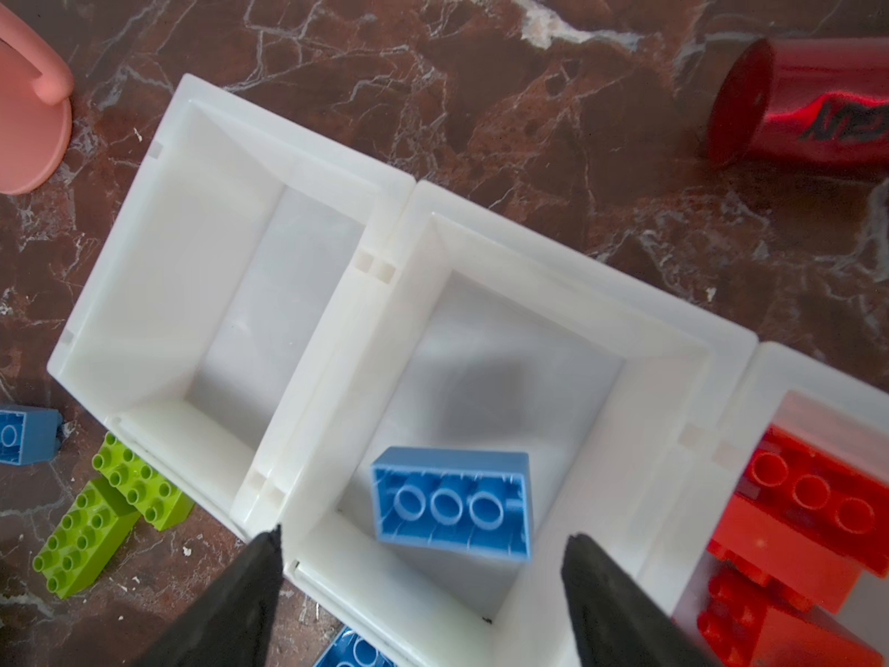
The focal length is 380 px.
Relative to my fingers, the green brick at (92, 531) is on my left.
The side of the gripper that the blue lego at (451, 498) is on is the right.
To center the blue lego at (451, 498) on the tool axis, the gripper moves 1 cm right and 3 cm down.
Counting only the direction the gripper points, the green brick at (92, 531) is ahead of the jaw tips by 10 cm.
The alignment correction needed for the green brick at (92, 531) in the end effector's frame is 20 cm left and 12 cm down.
